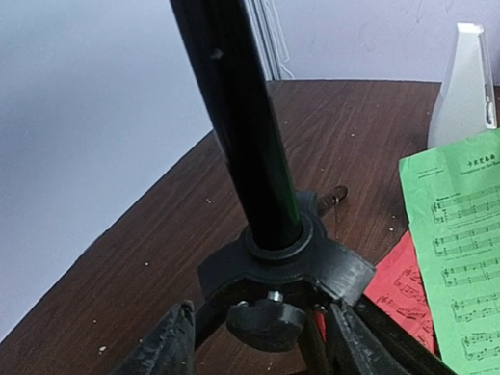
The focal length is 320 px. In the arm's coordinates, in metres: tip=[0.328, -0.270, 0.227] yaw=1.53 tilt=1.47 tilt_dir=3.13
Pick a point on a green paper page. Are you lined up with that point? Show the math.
Green paper page: at (480, 197)
Where the gripper would land if lowered straight down: (265, 329)
Error right in the image ≈ 0.221 m
Error up in the image ≈ 0.200 m
Image right, in the arm's axes = (cos(yaw), sin(yaw)) = (cos(1.53), sin(1.53)) = (0.041, 0.999)
Image up, in the arm's axes = (-sin(yaw), cos(yaw)) = (-0.999, 0.041)
Move = error right · image right + error up · image up = 0.221 · (0.041, 0.999) + 0.200 · (-0.999, 0.041) = (-0.191, 0.229) m
Target = tip + move = (0.328, -0.270) + (-0.191, 0.229) = (0.137, -0.041) m
Length of the move = √((-0.191)² + 0.229²) = 0.298 m
Lined up (within 0.02 m)? 0.298 ≥ 0.02, so no
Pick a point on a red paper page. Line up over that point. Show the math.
Red paper page: at (396, 287)
Where the gripper would land if lowered straight down: (265, 329)
Error right in the image ≈ 0.089 m
Error up in the image ≈ 0.132 m
Image right, in the arm's axes = (cos(yaw), sin(yaw)) = (cos(1.53), sin(1.53)) = (0.041, 0.999)
Image up, in the arm's axes = (-sin(yaw), cos(yaw)) = (-0.999, 0.041)
Move = error right · image right + error up · image up = 0.089 · (0.041, 0.999) + 0.132 · (-0.999, 0.041) = (-0.128, 0.094) m
Target = tip + move = (0.328, -0.270) + (-0.128, 0.094) = (0.200, -0.176) m
Length of the move = √((-0.128)² + 0.094²) = 0.159 m
Lined up before the move (within 0.02 m)? 0.159 ≥ 0.02, so no
